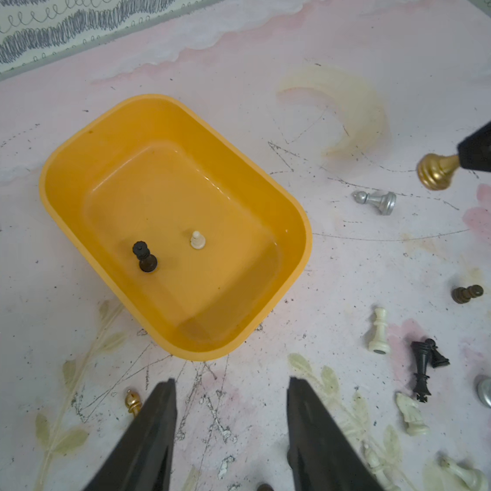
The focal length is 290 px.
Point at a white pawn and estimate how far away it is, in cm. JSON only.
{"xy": [378, 345], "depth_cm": 26.9}
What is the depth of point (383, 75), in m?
0.420
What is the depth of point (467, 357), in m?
0.280
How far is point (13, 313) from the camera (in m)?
0.288
